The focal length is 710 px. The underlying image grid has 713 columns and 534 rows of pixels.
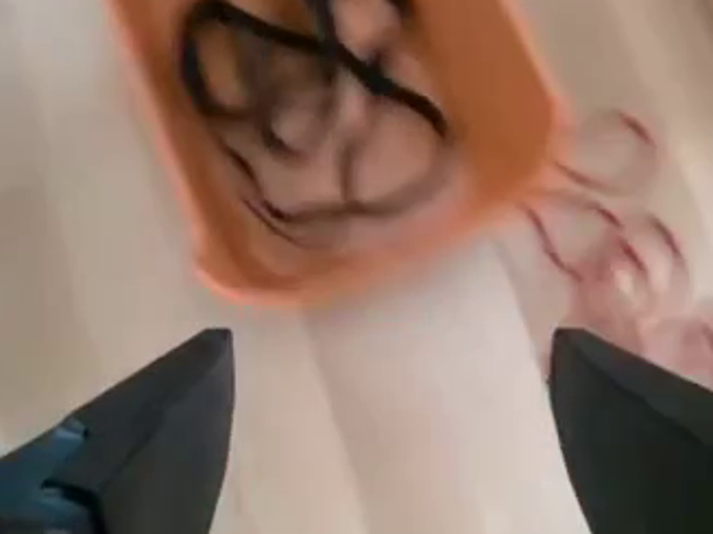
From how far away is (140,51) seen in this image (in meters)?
0.289

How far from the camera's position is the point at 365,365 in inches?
12.28

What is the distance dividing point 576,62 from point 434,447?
0.625 feet

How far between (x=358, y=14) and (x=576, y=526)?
249mm

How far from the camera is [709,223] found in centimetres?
32.5

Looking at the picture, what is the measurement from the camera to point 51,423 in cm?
30.6

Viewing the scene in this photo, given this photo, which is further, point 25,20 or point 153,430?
point 25,20

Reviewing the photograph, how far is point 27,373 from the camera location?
309 mm

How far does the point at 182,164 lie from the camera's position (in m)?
0.275

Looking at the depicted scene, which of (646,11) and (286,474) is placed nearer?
(286,474)

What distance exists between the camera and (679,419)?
0.074 m

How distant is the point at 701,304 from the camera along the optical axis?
31.9 centimetres

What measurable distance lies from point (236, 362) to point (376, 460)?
22.9 centimetres

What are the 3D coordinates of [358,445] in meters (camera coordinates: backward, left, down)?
(-0.306, -0.001, 0.076)

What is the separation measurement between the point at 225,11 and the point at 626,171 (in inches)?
7.93

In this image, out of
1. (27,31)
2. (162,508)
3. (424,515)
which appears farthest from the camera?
(27,31)

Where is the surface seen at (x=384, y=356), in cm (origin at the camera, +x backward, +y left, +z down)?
(-31.3, -1.2, 3.9)

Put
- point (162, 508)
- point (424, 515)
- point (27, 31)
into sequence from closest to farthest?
1. point (162, 508)
2. point (424, 515)
3. point (27, 31)

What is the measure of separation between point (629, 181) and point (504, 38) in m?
0.102

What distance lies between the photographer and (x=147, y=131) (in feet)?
1.075

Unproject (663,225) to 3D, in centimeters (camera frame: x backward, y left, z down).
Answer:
(-32.5, -13.9, -1.9)

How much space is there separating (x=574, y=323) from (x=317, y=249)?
0.387ft

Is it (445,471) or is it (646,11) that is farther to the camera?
(646,11)
